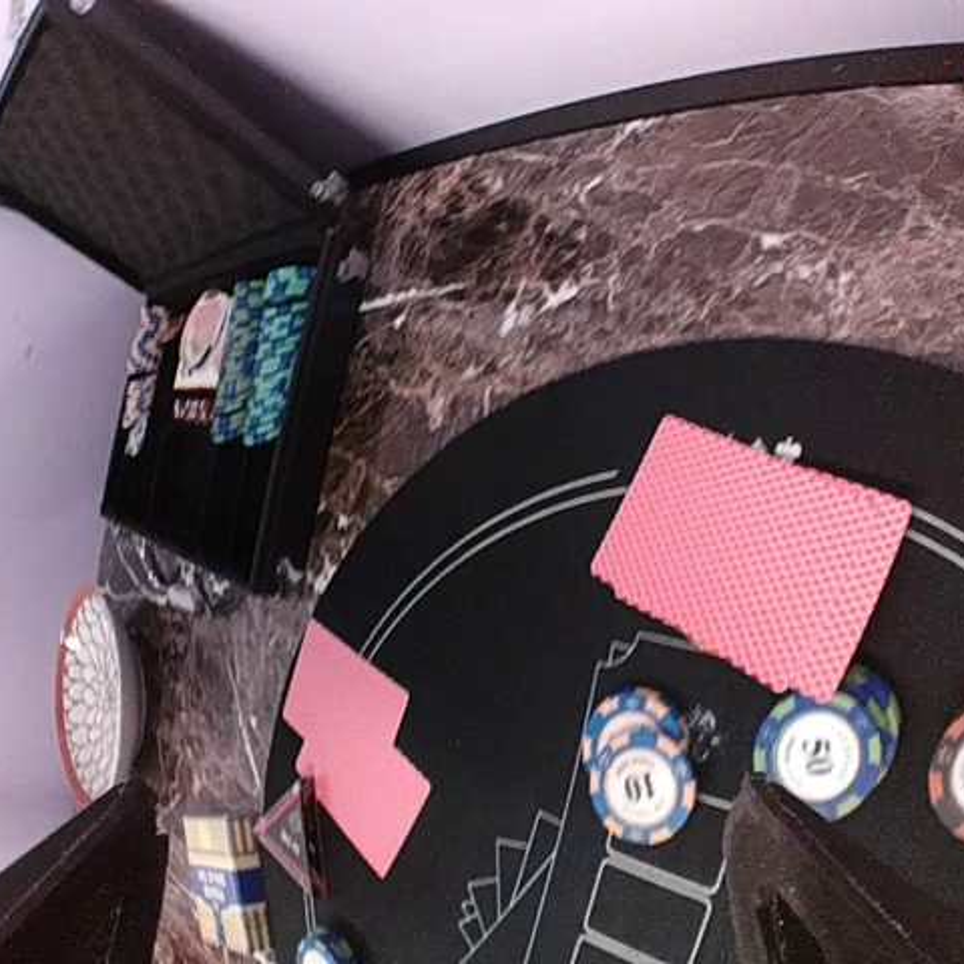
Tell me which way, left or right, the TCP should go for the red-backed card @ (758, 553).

Right

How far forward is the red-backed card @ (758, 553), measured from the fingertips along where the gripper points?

11.1 centimeters

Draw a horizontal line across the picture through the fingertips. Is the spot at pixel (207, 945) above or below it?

Below

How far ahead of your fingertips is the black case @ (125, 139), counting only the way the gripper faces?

35.2 centimeters

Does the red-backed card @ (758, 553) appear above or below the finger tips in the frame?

Above

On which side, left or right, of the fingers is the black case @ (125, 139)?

Left

